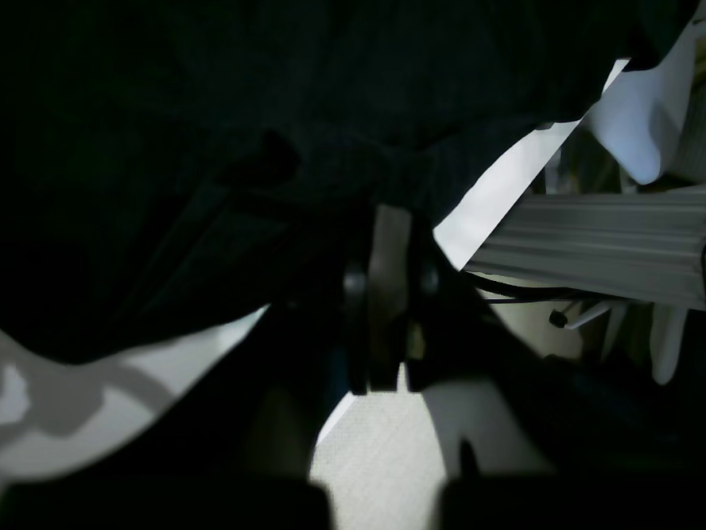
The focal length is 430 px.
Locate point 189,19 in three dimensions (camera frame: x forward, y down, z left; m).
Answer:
(0.201, -0.112, 0.074)

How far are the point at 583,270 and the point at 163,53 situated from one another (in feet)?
1.016

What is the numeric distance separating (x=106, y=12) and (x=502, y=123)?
0.227m

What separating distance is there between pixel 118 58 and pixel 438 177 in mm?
174

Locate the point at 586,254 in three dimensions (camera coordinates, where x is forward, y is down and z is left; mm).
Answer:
(322, -8, -180)

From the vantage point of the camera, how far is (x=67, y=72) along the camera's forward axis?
0.607 ft

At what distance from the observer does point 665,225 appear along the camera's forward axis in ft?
0.947

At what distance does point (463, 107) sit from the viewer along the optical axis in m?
0.269

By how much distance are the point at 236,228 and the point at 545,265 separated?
25.0cm

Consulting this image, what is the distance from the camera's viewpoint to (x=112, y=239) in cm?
20.1

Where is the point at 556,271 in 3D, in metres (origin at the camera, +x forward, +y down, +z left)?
(0.339, 0.006, -0.165)

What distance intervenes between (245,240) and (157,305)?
5.0 cm

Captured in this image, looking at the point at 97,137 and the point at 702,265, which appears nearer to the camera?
the point at 97,137

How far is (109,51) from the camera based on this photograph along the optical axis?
0.190 meters

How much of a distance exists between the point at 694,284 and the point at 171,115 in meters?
0.332

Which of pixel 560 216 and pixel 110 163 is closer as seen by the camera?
pixel 110 163

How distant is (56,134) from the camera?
18.7cm

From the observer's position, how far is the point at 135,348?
0.205 m

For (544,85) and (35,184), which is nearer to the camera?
(35,184)

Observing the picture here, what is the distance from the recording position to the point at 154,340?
0.208 metres

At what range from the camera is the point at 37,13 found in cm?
17.7
